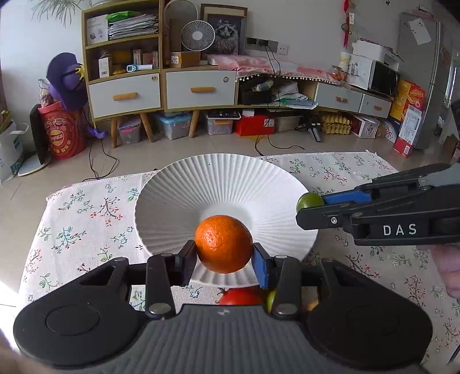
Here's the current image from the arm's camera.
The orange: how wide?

roughly 3.7 centimetres

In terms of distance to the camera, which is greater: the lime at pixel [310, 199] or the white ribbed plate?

the white ribbed plate

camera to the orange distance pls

roughly 13.1 centimetres

